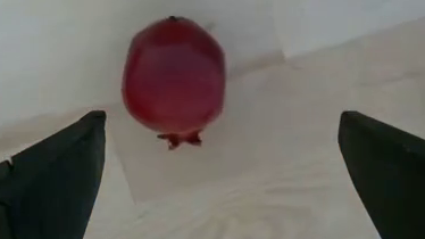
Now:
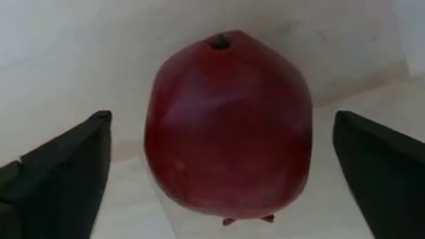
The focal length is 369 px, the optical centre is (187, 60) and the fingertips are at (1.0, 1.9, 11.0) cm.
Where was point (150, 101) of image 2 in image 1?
[128, 54]
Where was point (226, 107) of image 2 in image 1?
[177, 55]
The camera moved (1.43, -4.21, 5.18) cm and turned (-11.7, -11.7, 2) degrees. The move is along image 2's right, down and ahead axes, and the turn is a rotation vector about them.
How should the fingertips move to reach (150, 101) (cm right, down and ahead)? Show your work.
Same point in image 1: (128, 54)
Lens distortion: small
Without the rotation = (128, 54) rotated by (11.7, 11.7, -2) degrees = (202, -22)
Parallax in y = -22 - 101 = -123 px
Pixels from centre = -22 - 60 = -82 px
Depth = (focal length * move down - pixels from centre * move ahead) / parallax = (369 * (-4.21) - (-82) * 5.18) / (-123) = (-1553.49 - (-424.76)) / (-123) = -1128.73 / (-123) = 9.2 cm
Right of the camera = (x - centre x) * depth / focal length = (150 - 187) * 9.2 / 369 = -0.9 cm
Down from the camera = (y - centre y) * depth / focal length = (101 - 60) * 9.2 / 369 = 1.0 cm
Offset = (right, down, depth) - fingertips = (-0.9, 1.0, 9.2) - (1.0, 1.9, 11.0) = (-1.9, -0.9, -1.8) cm
Would the fingertips close on that exact spot? maybe
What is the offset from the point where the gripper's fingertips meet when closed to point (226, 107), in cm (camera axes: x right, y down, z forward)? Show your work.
Same point in image 1: (177, 55)
Lens distortion: small
Without the rotation = (177, 55) rotated by (11.7, 11.7, -2) degrees = (252, -24)
Parallax in y = -24 - 107 = -131 px
Pixels from centre = -24 - 60 = -84 px
Depth = (focal length * move down - pixels from centre * move ahead) / parallax = (369 * (-4.21) - (-84) * 5.18) / (-131) = (-1553.49 - (-435.12)) / (-131) = -1118.37 / (-131) = 8.5 cm
Right of the camera = (x - centre x) * depth / focal length = (226 - 187) * 8.5 / 369 = 0.9 cm
Down from the camera = (y - centre y) * depth / focal length = (107 - 60) * 8.5 / 369 = 1.1 cm
Offset = (right, down, depth) - fingertips = (0.9, 1.1, 8.5) - (1.0, 1.9, 11.0) = (-0.1, -0.8, -2.5) cm
Would the fingertips close on that exact spot? maybe
